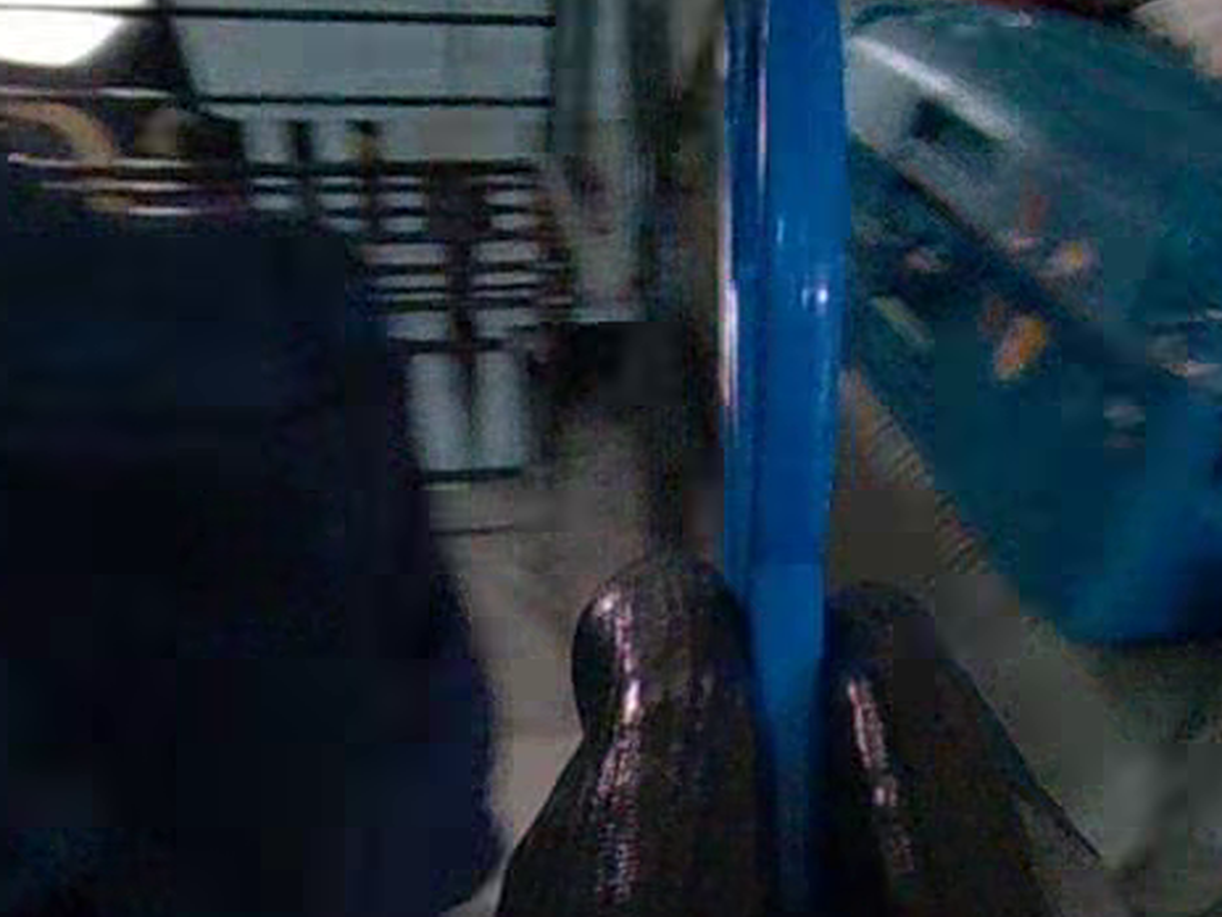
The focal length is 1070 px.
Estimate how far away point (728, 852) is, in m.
0.063
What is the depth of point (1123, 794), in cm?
58.6
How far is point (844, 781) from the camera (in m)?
0.071
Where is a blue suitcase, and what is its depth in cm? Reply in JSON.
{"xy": [1170, 359], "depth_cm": 50.0}
